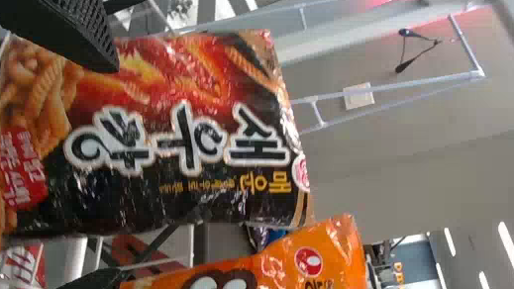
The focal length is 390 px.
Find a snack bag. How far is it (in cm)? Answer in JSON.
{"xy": [183, 137], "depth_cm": 24.3}
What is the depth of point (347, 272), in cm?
19.2
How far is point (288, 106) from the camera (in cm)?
29.4
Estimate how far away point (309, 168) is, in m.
1.544
